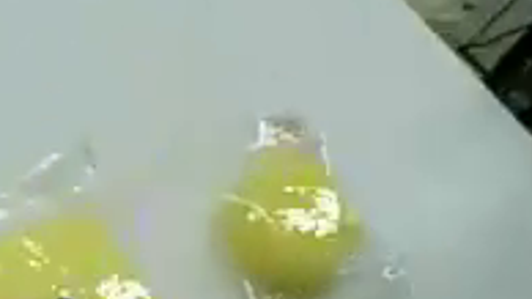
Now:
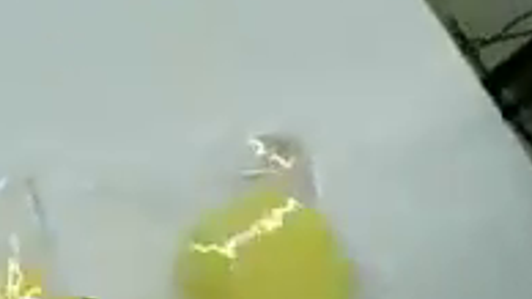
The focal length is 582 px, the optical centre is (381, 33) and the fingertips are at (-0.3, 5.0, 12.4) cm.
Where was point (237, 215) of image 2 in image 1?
[256, 177]
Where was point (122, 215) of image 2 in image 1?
[157, 184]
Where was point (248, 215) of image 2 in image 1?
[266, 177]
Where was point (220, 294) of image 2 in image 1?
[250, 243]
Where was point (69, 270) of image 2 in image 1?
[117, 226]
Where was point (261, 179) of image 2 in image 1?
[274, 150]
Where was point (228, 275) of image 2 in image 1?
[256, 226]
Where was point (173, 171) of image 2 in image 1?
[198, 151]
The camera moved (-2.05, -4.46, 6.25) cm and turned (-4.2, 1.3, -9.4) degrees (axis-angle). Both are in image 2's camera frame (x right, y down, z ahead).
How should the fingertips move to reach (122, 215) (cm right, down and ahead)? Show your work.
Same point in image 1: (157, 184)
Lens distortion: too large to triangulate
Depth: about 24.6 cm
Right of the camera: about -12.3 cm
Down from the camera: about 8.6 cm
From the fingertips = (right, down, depth) - fingertips = (-12.3, 8.6, 24.6) - (-0.3, 5.0, 12.4) = (-12.0, 3.6, 12.2) cm
Would closing now pinch that exact spot? no
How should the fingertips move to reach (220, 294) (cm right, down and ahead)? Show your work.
Same point in image 1: (250, 243)
Lens distortion: too large to triangulate
Depth: about 22.7 cm
Right of the camera: about -7.0 cm
Down from the camera: about 11.3 cm
From the fingertips = (right, down, depth) - fingertips = (-7.0, 11.3, 22.7) - (-0.3, 5.0, 12.4) = (-6.7, 6.3, 10.3) cm
Would closing now pinch that exact spot? no
